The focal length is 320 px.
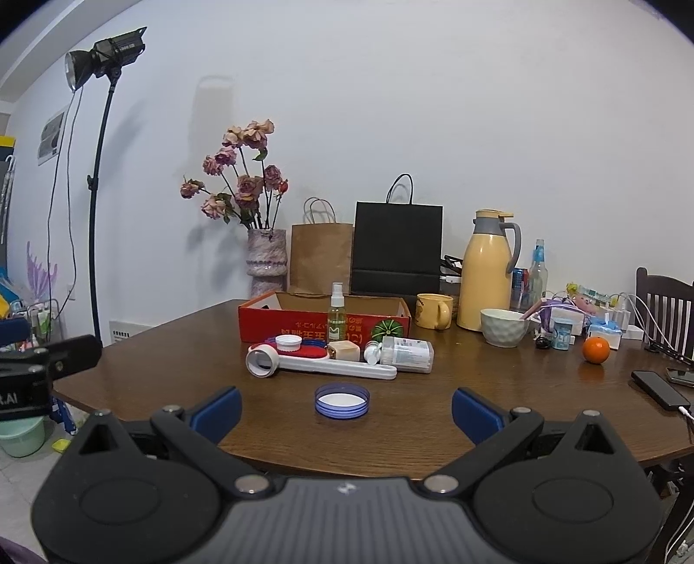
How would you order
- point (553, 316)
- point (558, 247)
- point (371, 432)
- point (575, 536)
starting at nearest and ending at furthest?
point (575, 536) < point (371, 432) < point (553, 316) < point (558, 247)

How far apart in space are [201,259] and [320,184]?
532mm

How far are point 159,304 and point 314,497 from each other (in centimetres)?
139.9

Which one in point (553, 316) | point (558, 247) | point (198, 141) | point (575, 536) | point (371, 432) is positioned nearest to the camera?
point (575, 536)

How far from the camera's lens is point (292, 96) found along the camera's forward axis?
954mm

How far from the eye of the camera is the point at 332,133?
37.94 inches

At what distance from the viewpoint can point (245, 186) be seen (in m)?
0.829

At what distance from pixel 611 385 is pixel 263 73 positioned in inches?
55.48

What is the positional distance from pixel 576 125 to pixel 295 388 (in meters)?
1.253

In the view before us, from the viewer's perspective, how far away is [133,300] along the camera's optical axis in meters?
1.226

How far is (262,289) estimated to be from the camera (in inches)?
39.01

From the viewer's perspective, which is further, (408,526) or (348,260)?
(348,260)

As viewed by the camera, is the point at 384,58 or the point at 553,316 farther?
the point at 384,58

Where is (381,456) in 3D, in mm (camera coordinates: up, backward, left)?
(-140, -294, -32)

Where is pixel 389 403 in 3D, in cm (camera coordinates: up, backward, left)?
(-11.7, -40.7, -5.4)

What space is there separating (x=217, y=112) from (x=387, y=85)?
652mm

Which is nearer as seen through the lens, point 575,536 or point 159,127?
point 575,536

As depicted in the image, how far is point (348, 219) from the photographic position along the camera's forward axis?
3.326 feet

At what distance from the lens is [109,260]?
3.980ft

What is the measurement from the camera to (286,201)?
3.394ft

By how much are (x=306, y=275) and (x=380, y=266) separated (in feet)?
0.788

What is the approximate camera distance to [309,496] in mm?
52

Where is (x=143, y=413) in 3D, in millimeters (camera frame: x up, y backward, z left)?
(-123, -323, 251)
